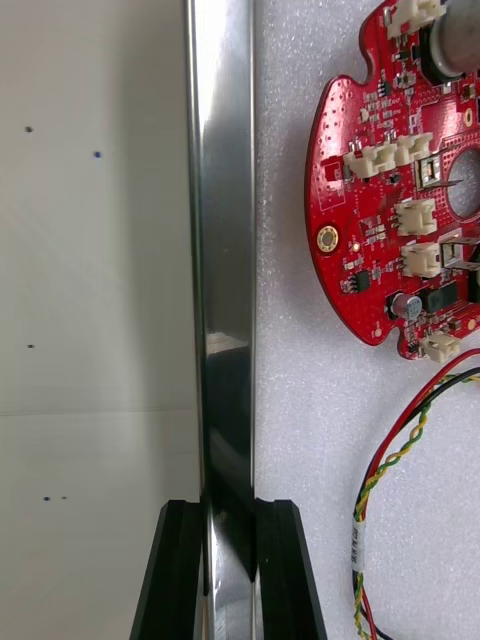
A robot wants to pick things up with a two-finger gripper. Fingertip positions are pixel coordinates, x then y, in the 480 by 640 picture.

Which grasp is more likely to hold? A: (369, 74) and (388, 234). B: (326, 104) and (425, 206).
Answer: A

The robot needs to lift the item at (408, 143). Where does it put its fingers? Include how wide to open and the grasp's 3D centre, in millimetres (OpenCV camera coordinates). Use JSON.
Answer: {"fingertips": [[376, 117], [392, 195]], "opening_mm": 25, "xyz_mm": [49, -52, 125]}

